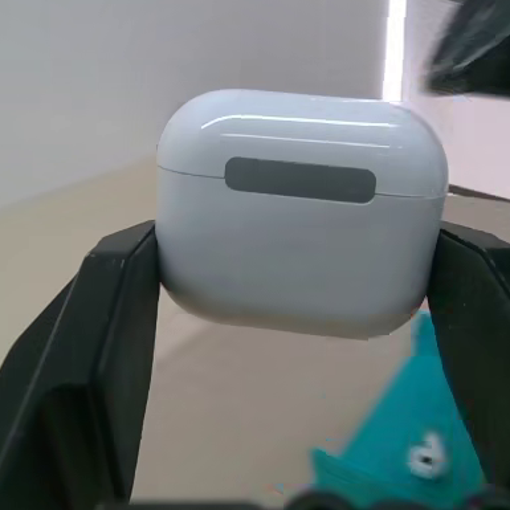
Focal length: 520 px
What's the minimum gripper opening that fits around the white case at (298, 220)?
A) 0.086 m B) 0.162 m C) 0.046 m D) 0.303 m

C) 0.046 m

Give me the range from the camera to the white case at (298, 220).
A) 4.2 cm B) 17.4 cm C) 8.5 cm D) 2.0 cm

C) 8.5 cm

